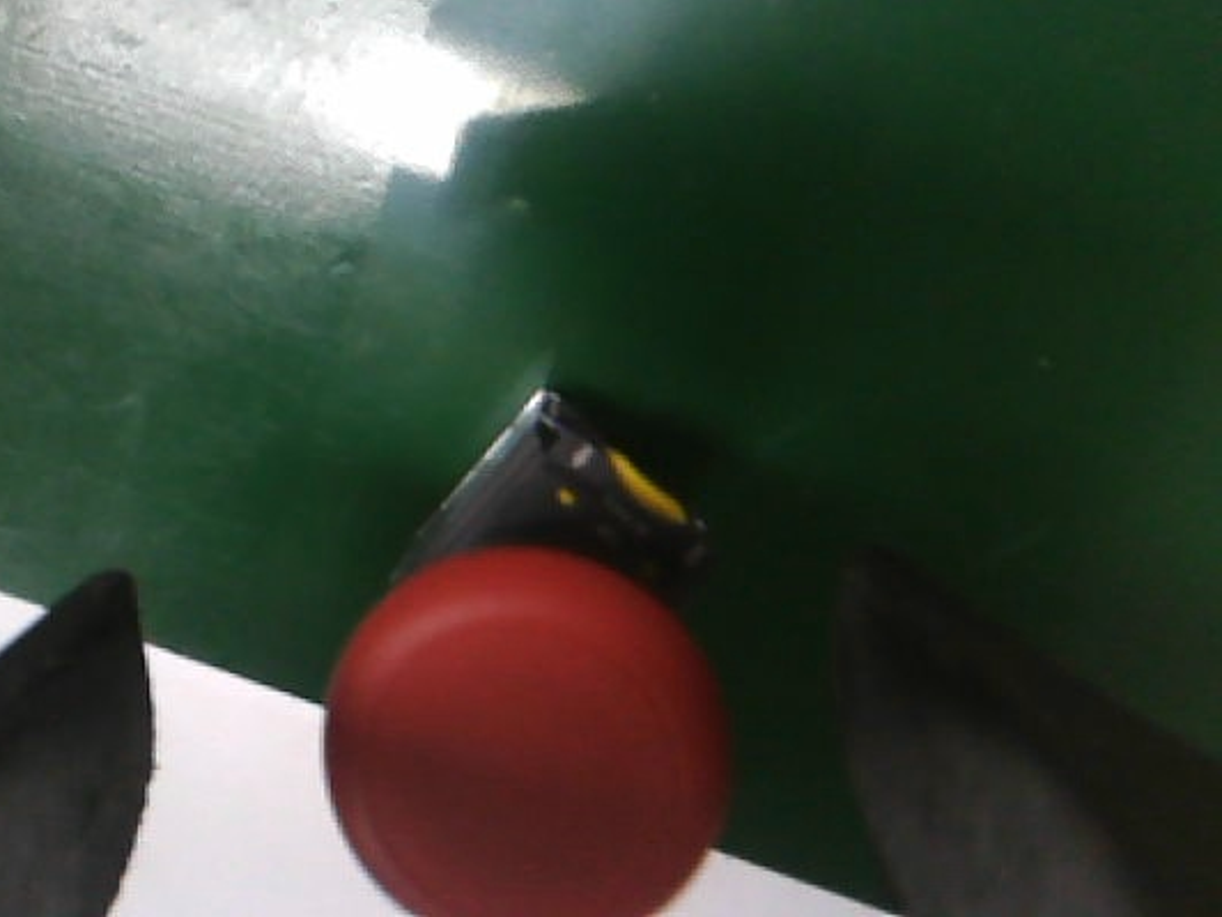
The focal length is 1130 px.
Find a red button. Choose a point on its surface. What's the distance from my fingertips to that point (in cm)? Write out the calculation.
Where the fingertips would meet: at (508, 649), depth: about 11.7 cm
Red button: at (524, 734), depth: about 11.2 cm
Ahead = object depth - fingertip depth = 11.2 - 11.7 = -0.5 cm
Right of the fingertips: about 0.1 cm
Down from the fingertips: about 0.7 cm
Straight-line distance = sqrt(ahead^2 + right^2 + down^2) = sqrt((-0.5)^2 + 0.1^2 + 0.7^2) = 0.9 cm
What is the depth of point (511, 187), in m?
0.172
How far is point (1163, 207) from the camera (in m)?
0.165
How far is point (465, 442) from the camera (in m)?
0.179
